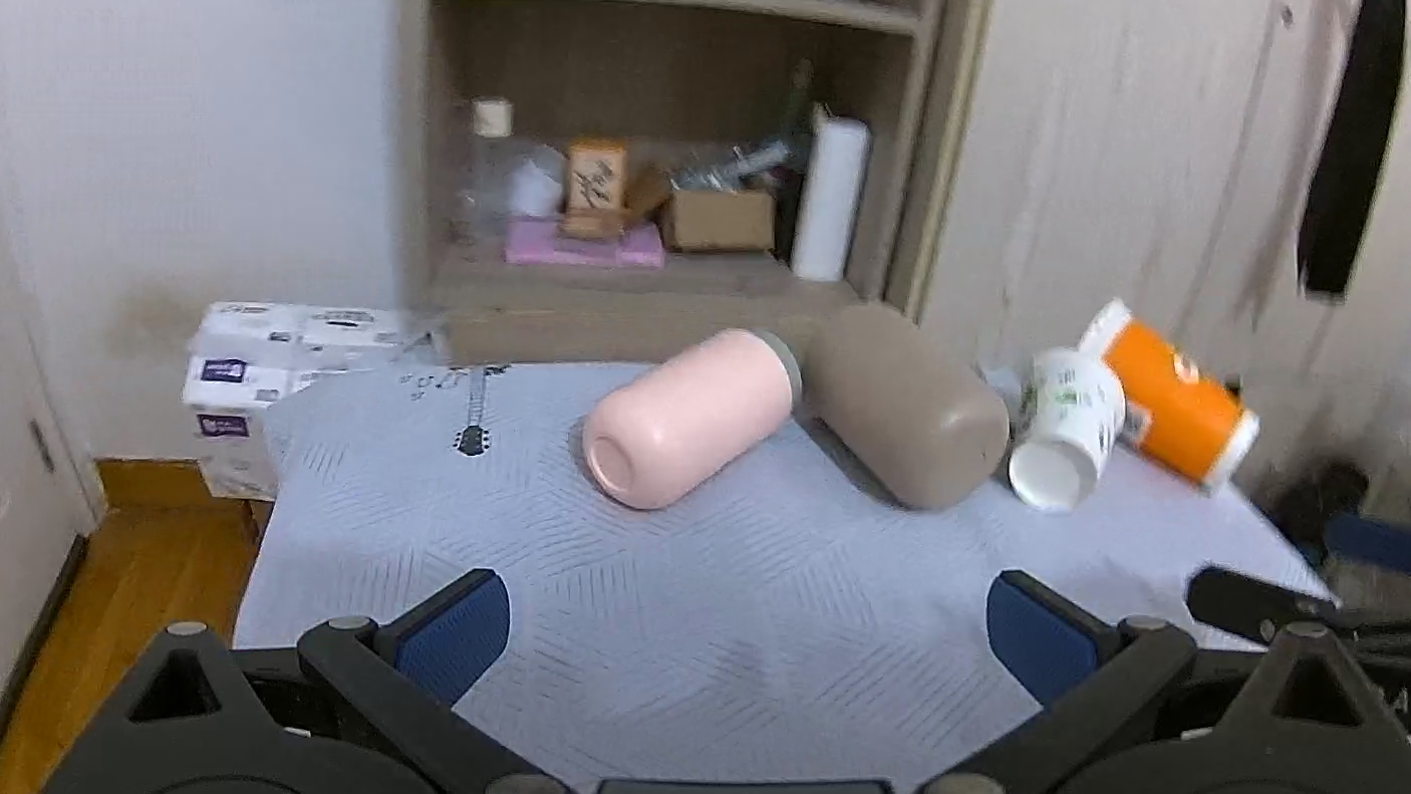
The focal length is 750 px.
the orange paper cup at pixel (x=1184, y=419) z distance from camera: 42.8 centimetres
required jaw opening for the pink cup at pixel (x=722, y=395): 5.8 centimetres
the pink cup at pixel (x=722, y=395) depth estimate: 36.3 centimetres
